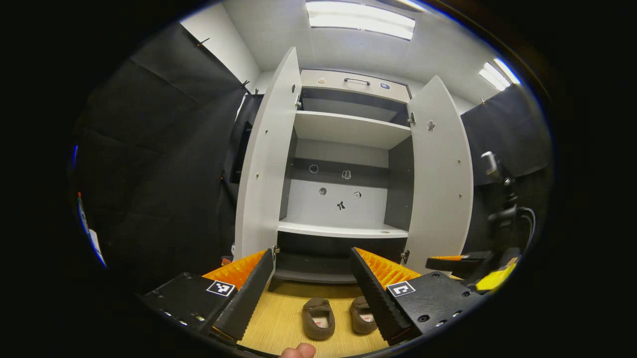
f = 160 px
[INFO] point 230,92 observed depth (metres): 1.021
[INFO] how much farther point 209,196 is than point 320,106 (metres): 0.152
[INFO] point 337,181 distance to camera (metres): 0.900
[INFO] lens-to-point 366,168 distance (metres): 0.903
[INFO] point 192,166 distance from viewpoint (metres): 0.807
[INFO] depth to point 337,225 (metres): 0.880
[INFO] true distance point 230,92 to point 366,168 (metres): 1.310
